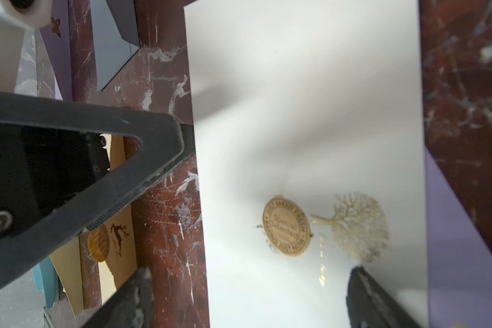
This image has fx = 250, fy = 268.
On a round trip from its current spot to the lilac envelope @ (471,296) and back, does the gripper's outbound leg head left in the camera view? -> no
Under the convention that brightness falls off with distance from the lens in a depth image, which object shows up more brightly, the round gold seal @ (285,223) or the lilac envelope? -> the lilac envelope
If image x increased to the left instead, would the x of the round gold seal minus the x of the lilac envelope be positive or negative? -> positive
By the rule that equal-sized things look smaller with distance, which of two equal-sized objects at these positions would seem largest, the lilac envelope or the round gold seal? -> the lilac envelope
